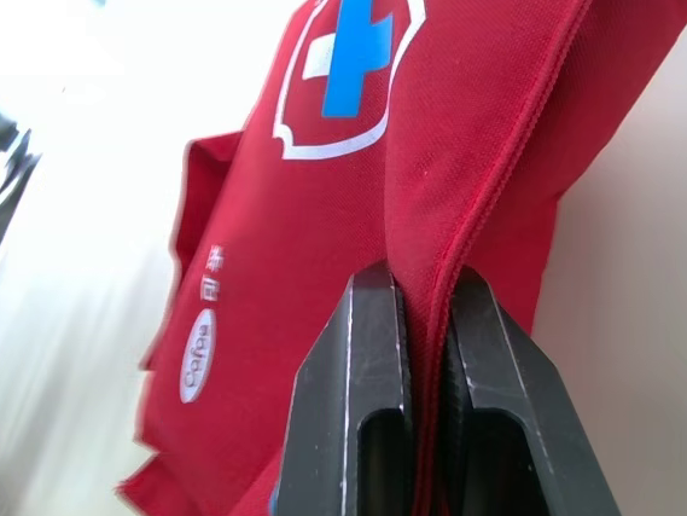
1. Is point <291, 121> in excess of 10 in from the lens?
no
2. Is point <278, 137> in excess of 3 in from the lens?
yes
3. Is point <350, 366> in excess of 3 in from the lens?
no
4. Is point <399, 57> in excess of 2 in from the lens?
yes
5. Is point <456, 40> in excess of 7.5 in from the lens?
no
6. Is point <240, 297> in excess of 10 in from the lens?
no
